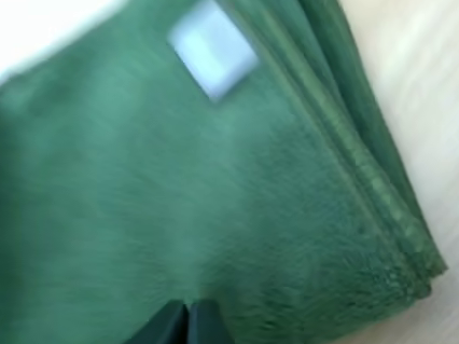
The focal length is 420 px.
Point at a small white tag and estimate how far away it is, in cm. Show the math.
Location: (211, 46)
Edge pixels: (187, 68), (237, 27)
Span in pixels = √((237 - 187)² + (68 - 27)²) = 65 px
True span ≈ 2.5 cm
Depth = focal length × true span / span in pixels = 420 × 2.5 / 65 = 16.2 cm
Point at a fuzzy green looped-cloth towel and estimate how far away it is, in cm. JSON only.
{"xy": [80, 195], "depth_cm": 17.7}
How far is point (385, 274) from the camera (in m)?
0.123
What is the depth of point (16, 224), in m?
0.183
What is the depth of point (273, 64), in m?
0.149
